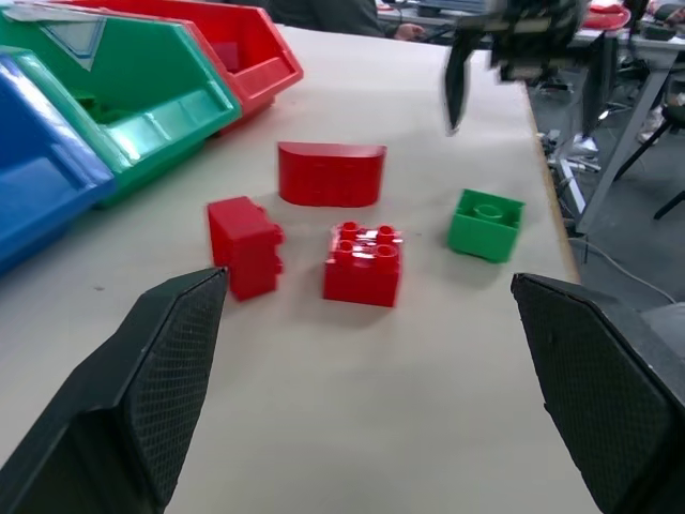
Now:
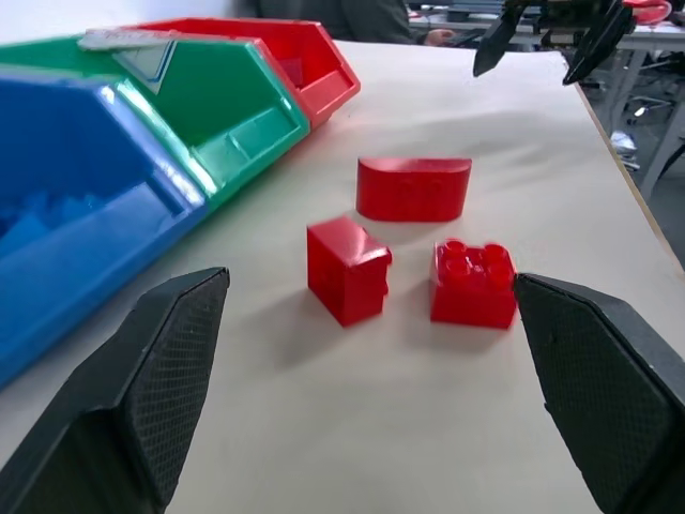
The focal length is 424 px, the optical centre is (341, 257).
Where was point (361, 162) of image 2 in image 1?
[279, 145]
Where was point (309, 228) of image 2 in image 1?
[209, 206]
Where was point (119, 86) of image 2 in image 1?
[22, 59]
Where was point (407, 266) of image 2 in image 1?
[312, 246]
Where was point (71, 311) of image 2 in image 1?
out of view
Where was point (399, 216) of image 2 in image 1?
[316, 200]
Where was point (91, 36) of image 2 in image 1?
[19, 8]
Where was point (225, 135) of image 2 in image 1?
[144, 113]
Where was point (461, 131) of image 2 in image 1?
[399, 122]
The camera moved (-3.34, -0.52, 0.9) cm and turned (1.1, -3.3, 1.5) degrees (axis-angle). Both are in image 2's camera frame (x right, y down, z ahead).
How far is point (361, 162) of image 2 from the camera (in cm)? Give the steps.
Match in image 1: (279, 145)
Lens distortion: small
Corrected for the turn = (279, 145) rotated by (-1.1, 3.3, -1.5) degrees = (301, 156)
Parallax in x = 301 - 361 = -60 px
Pixels from centre = 301 - 341 = -40 px
Depth = (focal length * move right - pixels from centre * move ahead) / parallax = (424 * (-3.34) - (-40) * 0.9) / (-60) = (-1416.16 - (-36)) / (-60) = -1380.16 / (-60) = 23.0 cm
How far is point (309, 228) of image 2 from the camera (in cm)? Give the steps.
Match in image 1: (209, 206)
Lens distortion: small
Corrected for the turn = (209, 206) rotated by (-1.1, 3.3, -1.5) degrees = (234, 218)
Parallax in x = 234 - 309 = -75 px
Pixels from centre = 234 - 341 = -107 px
Depth = (focal length * move right - pixels from centre * move ahead) / parallax = (424 * (-3.34) - (-107) * 0.9) / (-75) = (-1416.16 - (-96.3)) / (-75) = -1319.86 / (-75) = 17.6 cm
